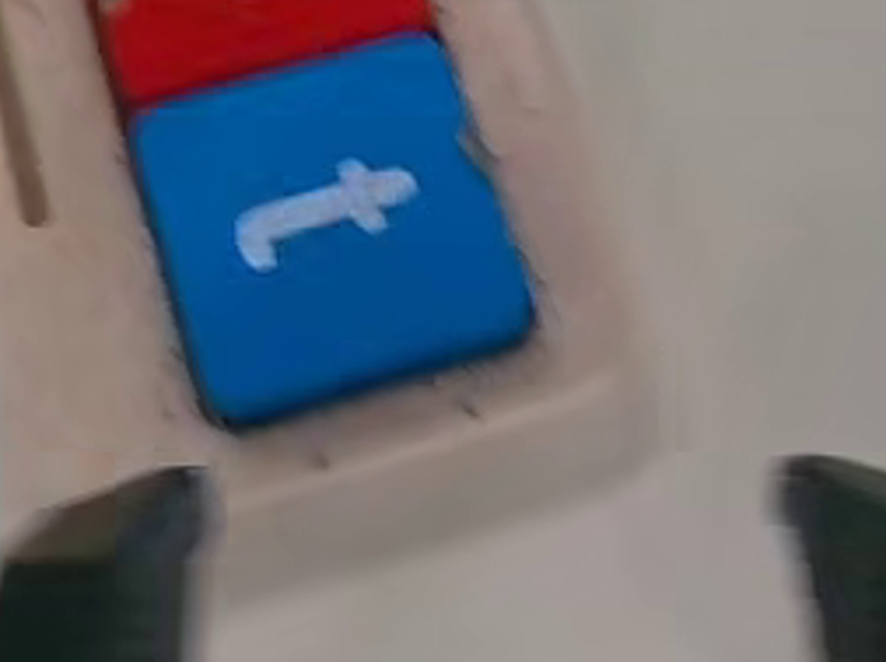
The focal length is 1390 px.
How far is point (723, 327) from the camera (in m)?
0.142
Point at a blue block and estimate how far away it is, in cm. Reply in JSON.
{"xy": [337, 257], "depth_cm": 12.2}
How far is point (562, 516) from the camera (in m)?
0.136
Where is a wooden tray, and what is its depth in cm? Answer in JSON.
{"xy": [418, 464], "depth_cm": 13.8}
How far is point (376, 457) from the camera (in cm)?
12.5
